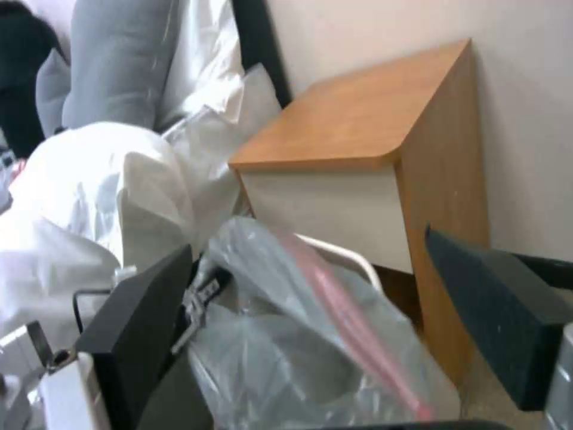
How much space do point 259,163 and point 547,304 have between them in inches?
19.19

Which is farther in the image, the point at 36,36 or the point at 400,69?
the point at 36,36

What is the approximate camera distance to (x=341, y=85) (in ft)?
2.19

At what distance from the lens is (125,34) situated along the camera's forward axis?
0.66 meters

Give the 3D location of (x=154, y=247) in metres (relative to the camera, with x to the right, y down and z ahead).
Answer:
(-0.249, 0.042, 0.542)

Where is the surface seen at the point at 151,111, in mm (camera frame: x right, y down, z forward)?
(-333, -195, 709)

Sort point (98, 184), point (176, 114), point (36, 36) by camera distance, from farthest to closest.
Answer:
point (36, 36)
point (176, 114)
point (98, 184)

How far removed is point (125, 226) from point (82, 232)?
0.207 feet

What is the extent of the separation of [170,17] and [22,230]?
47.7 centimetres

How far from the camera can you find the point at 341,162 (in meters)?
0.41

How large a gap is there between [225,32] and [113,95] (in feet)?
0.96

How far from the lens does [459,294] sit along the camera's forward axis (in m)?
0.10

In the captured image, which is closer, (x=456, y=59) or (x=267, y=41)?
(x=456, y=59)

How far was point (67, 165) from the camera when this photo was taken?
1.531 ft

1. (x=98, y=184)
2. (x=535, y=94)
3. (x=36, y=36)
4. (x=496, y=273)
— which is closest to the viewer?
(x=496, y=273)

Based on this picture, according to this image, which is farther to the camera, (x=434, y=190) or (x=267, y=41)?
(x=267, y=41)

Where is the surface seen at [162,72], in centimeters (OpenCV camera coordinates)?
(-31.6, -27.5, 73.0)

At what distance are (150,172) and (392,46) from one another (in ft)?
1.76

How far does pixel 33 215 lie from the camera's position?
18.87 inches

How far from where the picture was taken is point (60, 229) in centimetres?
47.9

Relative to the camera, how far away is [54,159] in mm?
502

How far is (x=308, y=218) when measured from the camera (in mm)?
552

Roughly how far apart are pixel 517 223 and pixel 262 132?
0.59 metres
